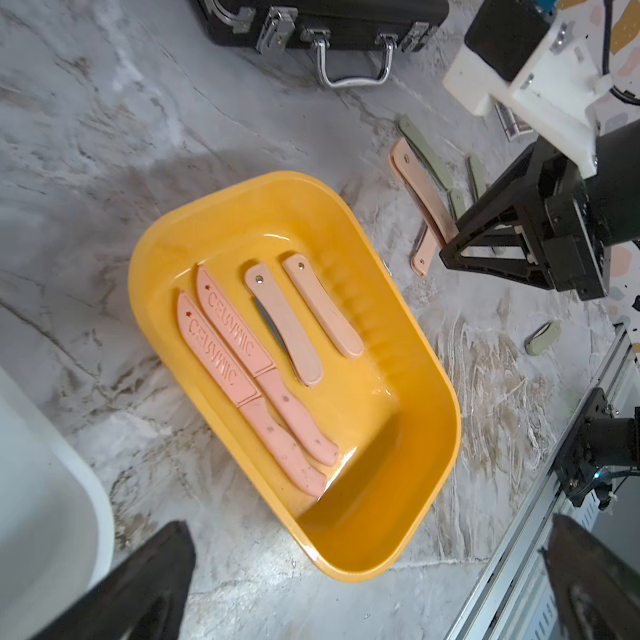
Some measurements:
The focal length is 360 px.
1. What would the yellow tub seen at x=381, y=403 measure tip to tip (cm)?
24.1
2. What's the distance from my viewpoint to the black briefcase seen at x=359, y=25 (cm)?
35.1
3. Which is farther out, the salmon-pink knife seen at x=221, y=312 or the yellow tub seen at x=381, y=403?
yellow tub
